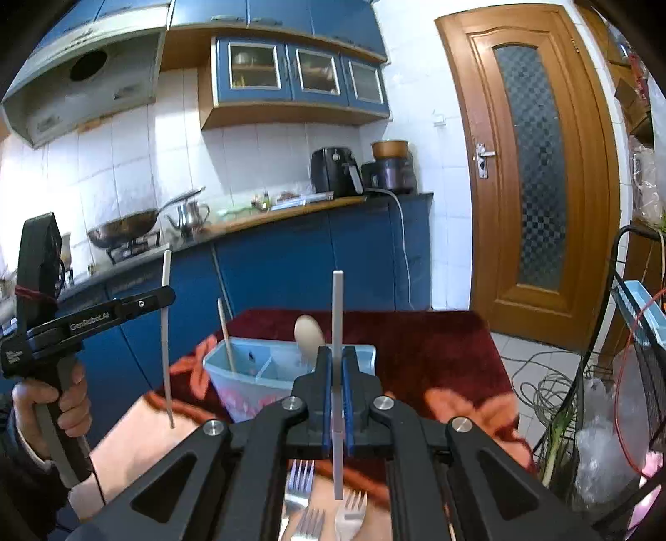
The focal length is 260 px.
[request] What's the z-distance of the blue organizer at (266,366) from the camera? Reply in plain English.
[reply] The distance from the camera to the blue organizer at (266,366) comes out to 11.3 inches.
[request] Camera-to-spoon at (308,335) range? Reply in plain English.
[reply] The spoon at (308,335) has a depth from the camera of 10.3 inches.
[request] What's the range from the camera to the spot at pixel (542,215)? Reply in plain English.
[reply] Seen from the camera, the spot at pixel (542,215) lies at a depth of 35.0 inches.
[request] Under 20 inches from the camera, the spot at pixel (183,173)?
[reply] Nope.
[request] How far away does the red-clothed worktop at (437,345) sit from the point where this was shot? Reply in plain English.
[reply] The distance between the lens and the red-clothed worktop at (437,345) is 15.6 inches.
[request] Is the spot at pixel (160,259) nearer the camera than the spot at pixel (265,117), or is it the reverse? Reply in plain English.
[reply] Of the two, the spot at pixel (160,259) and the spot at pixel (265,117), the one nearest the camera is the spot at pixel (160,259).
